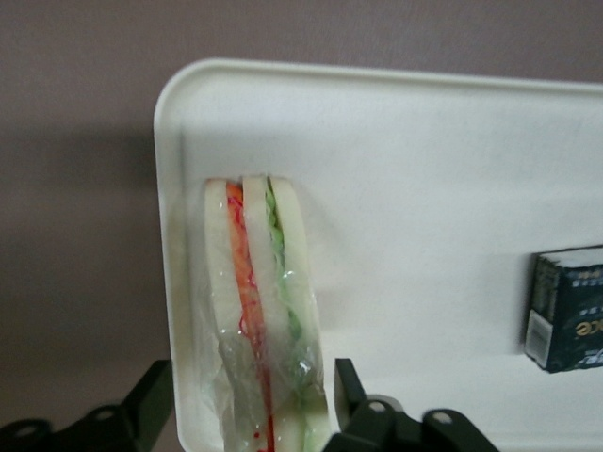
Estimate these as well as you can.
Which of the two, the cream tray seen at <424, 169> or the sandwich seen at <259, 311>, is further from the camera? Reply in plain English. The cream tray, it's more distant.
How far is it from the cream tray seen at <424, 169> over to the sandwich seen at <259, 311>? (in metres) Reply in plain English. Around 0.121m, point to point.
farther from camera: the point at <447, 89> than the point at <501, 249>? No.
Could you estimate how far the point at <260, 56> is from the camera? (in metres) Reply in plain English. The point at <260, 56> sits about 0.184m away.
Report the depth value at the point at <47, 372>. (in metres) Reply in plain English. Close to 0.235m.
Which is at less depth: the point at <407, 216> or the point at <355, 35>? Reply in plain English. the point at <355, 35>
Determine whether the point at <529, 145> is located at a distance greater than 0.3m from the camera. No.
